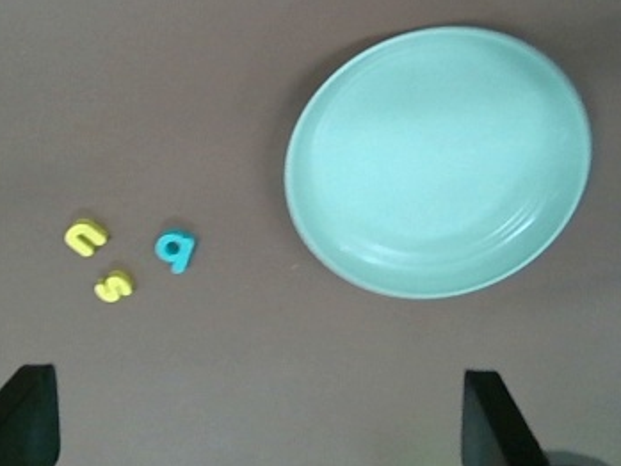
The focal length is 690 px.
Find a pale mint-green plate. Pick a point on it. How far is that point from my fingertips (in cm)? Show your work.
Where the fingertips would meet: pixel (266, 385), depth ≈ 16.4 cm
Pale mint-green plate: pixel (436, 168), depth ≈ 47.0 cm
Forward = object depth - fingertip depth = 47.0 - 16.4 = 30.6 cm
Right of the fingertips ≈ 9.6 cm
Down from the fingertips ≈ -3.7 cm
Straight-line distance = √(forward² + right² + down²) = √(30.6² + 9.6² + (-3.7)²) = 32.3 cm
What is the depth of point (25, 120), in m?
0.454
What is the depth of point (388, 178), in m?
0.472
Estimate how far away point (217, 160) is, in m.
0.469
